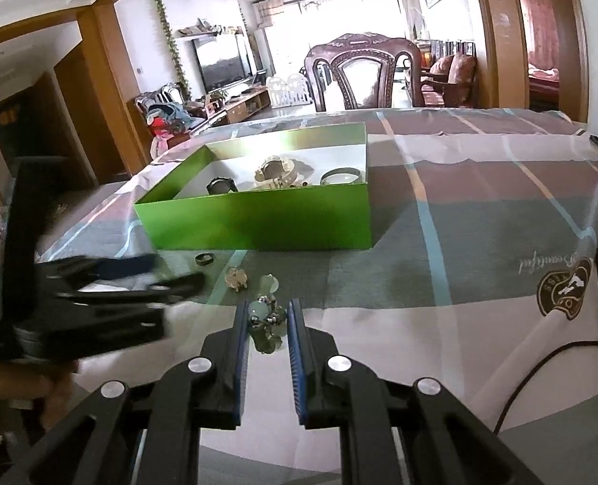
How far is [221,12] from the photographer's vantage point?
387.9 centimetres

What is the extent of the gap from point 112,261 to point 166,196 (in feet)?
0.64

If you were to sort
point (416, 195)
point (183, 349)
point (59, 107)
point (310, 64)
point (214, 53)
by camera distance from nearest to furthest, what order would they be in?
point (183, 349)
point (416, 195)
point (310, 64)
point (59, 107)
point (214, 53)

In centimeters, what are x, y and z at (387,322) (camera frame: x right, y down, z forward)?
(7.1, 6.3, 21.8)

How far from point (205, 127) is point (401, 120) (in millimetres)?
3046

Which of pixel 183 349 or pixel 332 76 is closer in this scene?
pixel 183 349

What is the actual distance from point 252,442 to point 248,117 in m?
4.65

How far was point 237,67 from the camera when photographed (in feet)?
14.85

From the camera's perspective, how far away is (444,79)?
2.37 metres

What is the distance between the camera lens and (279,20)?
181.01 inches

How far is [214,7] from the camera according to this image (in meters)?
3.68

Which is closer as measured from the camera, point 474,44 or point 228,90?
point 474,44

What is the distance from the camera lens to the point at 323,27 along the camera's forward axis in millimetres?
4548

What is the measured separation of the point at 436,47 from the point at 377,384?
14.878ft

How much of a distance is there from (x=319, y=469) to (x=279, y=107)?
17.078 feet

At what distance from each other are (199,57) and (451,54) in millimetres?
3532

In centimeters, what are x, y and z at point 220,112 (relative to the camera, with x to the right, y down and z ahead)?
(-101.4, -172.4, 351.6)

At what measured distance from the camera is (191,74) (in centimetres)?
354.4

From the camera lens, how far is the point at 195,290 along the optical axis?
202 mm

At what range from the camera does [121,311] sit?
0.13 m

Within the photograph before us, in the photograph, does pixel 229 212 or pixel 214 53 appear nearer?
pixel 229 212

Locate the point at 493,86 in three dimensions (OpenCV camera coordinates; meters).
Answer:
(1.478, -1.123, 1.587)

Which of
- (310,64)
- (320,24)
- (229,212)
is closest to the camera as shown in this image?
(229,212)
